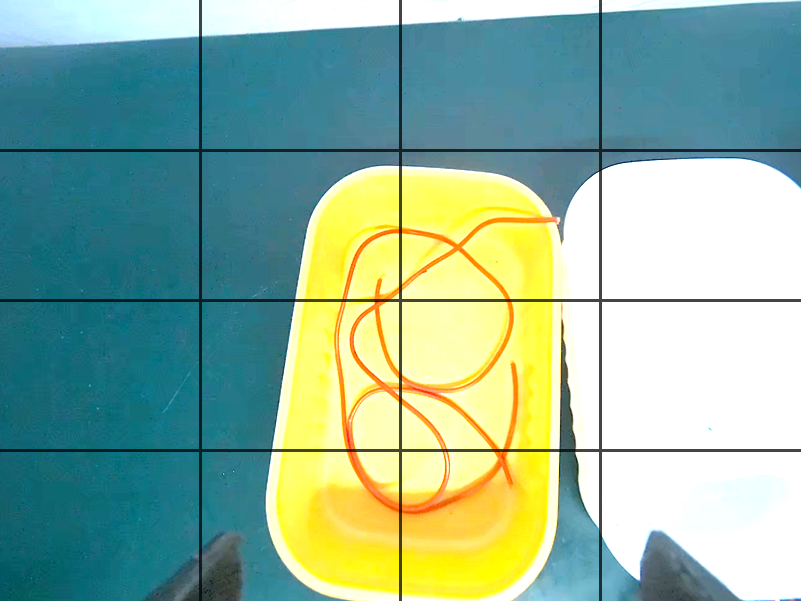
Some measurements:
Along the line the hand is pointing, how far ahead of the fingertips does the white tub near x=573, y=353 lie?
15.8 cm.
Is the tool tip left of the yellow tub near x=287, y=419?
Nope.
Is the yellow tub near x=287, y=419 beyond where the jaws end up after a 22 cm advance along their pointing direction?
Nope.
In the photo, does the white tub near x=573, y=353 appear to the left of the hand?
Nope.
